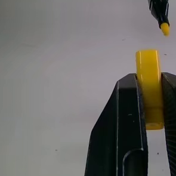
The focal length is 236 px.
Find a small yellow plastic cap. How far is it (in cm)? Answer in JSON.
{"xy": [149, 75], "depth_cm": 9.4}
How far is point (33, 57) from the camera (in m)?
0.235
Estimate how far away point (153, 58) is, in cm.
9.8
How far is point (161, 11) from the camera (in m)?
0.142
